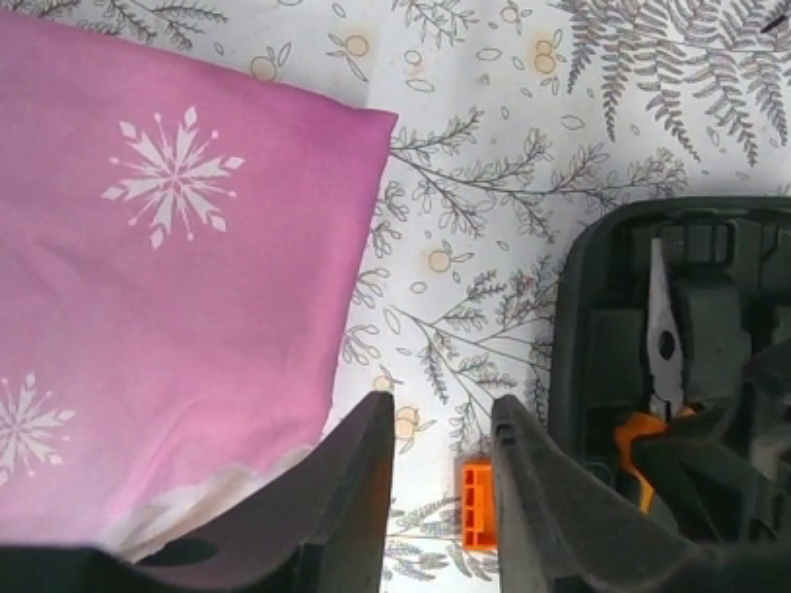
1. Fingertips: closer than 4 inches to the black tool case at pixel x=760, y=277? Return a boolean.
false
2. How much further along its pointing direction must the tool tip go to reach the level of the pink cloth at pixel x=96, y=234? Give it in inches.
Looks like 3.4 inches.
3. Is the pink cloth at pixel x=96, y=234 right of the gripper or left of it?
For the pink cloth at pixel x=96, y=234, it's left.
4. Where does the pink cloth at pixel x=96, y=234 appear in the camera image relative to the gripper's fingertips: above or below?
The pink cloth at pixel x=96, y=234 appears above the gripper's fingertips in the camera image.
